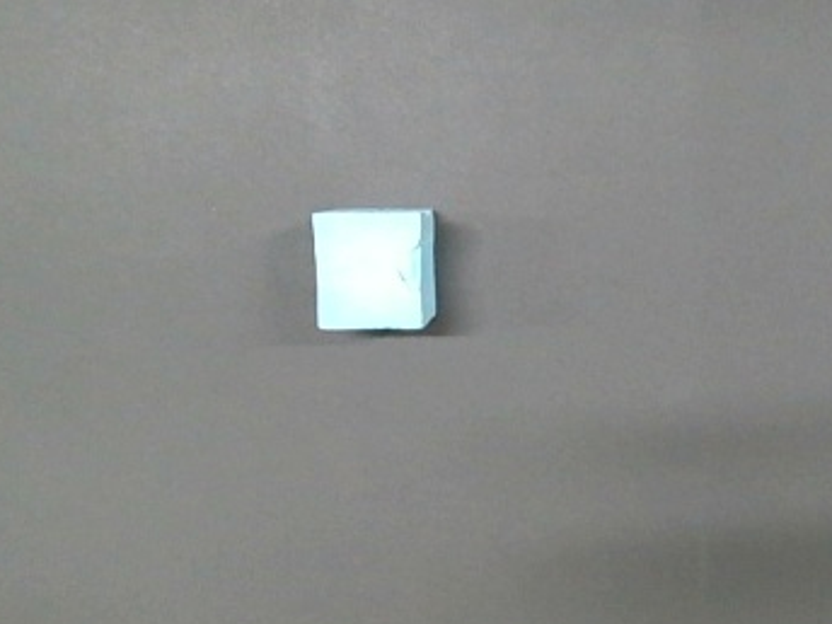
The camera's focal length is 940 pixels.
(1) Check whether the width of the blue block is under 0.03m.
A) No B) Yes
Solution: A
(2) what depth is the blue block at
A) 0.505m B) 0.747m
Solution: A
